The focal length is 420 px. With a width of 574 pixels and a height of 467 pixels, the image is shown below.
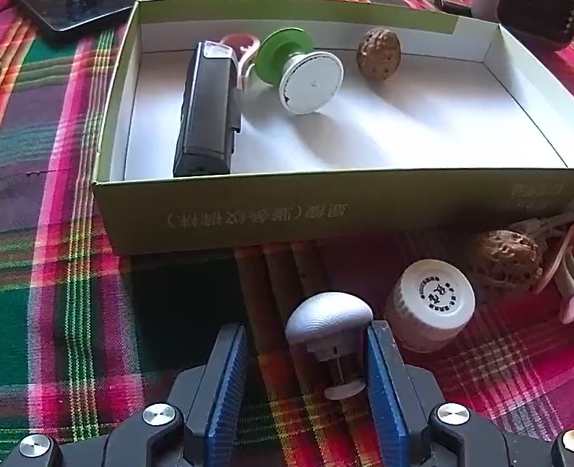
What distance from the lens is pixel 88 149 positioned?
0.566 ft

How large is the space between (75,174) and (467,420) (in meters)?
0.168

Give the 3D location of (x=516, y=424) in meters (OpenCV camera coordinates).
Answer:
(0.078, 0.066, 0.118)

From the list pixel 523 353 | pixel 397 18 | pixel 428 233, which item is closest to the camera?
pixel 523 353

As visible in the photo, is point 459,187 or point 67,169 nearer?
point 459,187

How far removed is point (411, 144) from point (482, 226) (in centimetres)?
5.5

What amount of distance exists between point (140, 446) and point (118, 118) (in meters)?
0.129

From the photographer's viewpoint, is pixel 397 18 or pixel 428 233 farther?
pixel 397 18

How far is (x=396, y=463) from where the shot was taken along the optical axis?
0.238 ft

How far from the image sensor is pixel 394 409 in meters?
0.081

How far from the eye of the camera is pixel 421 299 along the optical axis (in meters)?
0.126

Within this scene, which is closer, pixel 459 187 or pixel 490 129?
pixel 459 187

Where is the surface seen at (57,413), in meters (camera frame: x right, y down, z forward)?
(-0.070, 0.055, 0.106)

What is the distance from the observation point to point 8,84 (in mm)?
199

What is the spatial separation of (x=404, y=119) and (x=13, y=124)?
0.205 m

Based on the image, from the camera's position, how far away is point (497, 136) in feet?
0.705

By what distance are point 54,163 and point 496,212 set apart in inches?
7.60

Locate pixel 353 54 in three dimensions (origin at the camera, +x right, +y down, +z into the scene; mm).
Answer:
(41, -111, 244)

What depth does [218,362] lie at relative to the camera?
9.8cm

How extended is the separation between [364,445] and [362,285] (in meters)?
0.056

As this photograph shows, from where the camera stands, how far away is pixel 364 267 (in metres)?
0.151

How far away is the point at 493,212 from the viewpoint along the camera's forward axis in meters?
0.162

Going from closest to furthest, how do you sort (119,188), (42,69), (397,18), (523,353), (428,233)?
(119,188)
(523,353)
(428,233)
(42,69)
(397,18)
